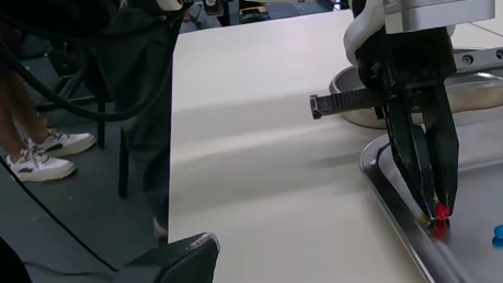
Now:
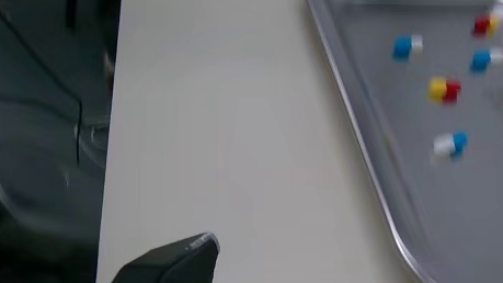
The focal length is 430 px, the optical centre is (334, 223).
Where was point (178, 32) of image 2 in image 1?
[238, 262]
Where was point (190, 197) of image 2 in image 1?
out of view
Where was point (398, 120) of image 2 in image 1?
out of view
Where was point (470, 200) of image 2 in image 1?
out of view
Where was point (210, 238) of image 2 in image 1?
on the gripper
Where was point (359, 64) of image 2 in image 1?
[469, 269]
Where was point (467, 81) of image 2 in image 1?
out of view
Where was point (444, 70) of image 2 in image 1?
out of view
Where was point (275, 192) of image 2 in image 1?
out of view
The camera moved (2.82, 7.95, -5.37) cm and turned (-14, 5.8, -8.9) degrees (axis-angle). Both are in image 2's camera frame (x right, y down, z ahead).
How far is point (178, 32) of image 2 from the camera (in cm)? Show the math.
Match in image 1: (238, 262)
Lens distortion: small
With the camera's turn undone = (238, 262) rotated by (14, -5.8, 8.9) degrees = (193, 137)
Parallax in y = 137 - 32 = 105 px
Pixels from centre = 137 - 223 = -86 px
Depth = (focal length · move down - pixels from centre · move ahead) / parallax = (430 · 7.95 - (-86) · (-5.37)) / 105 = (3418.5 - 461.82) / 105 = 2956.68 / 105 = 28.2 cm
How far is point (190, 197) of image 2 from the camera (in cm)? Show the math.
Match in image 1: out of view, so can't triangulate
Depth ≈ 19.3 cm
